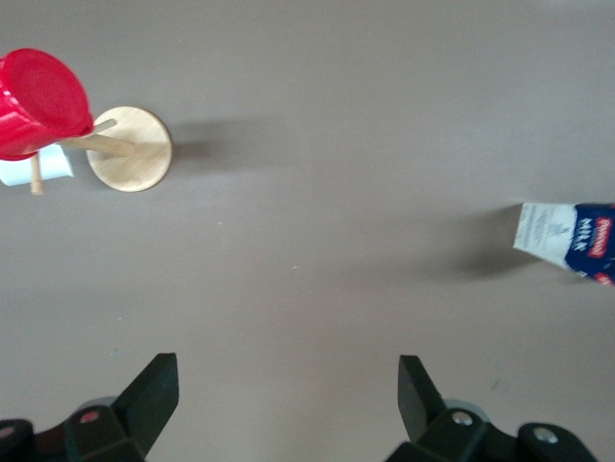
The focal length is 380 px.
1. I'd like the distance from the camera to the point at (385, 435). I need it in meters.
0.623 meters
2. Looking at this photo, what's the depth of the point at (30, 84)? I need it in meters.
0.275 meters
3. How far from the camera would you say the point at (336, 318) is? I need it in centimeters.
60.0 centimeters
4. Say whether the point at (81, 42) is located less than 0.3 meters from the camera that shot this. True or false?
false
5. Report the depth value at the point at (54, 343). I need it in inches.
24.0 inches
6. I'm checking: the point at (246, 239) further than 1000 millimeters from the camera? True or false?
false
